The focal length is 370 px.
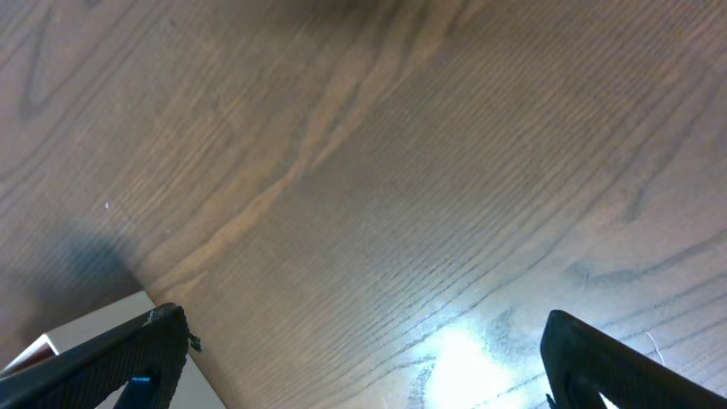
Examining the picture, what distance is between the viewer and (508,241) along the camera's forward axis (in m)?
0.270

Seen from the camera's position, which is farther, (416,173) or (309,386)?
(309,386)

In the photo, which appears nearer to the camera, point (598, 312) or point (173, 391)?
point (173, 391)

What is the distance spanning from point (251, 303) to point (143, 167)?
0.161 metres

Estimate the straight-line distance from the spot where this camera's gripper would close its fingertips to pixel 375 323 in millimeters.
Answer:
219

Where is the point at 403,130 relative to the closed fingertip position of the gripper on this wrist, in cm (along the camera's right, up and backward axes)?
(3.3, 9.0, -18.4)

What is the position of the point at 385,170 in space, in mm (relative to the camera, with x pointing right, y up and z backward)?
(20, 25, -286)

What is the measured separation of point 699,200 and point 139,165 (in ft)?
1.445

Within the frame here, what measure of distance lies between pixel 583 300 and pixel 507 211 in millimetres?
83

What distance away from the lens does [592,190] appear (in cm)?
25.3

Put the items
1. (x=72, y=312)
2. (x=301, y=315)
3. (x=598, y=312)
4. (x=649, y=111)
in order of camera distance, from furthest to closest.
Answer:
(x=72, y=312) → (x=301, y=315) → (x=598, y=312) → (x=649, y=111)

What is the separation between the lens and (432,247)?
28.5cm

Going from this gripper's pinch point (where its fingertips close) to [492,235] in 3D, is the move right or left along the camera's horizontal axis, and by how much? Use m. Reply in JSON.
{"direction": "right", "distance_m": 0.098}

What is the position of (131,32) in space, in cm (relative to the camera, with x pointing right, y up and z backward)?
(-20.4, 15.2, -32.6)

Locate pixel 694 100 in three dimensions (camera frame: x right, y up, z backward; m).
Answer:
(0.213, 0.065, -0.232)

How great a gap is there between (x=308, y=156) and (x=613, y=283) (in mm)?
244

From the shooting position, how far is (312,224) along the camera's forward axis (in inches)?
12.05

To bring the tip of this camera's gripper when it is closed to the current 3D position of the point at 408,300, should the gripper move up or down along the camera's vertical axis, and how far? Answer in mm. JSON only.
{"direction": "down", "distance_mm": 43}

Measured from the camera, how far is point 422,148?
0.277 m

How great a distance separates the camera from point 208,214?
329 millimetres

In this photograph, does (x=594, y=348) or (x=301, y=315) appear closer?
(x=594, y=348)

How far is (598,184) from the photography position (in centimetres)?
25.1

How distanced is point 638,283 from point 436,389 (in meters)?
0.168

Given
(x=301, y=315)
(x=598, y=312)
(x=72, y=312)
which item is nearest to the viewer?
(x=598, y=312)

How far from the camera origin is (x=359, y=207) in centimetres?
29.5

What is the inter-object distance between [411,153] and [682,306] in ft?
0.695

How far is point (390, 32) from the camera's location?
0.272m
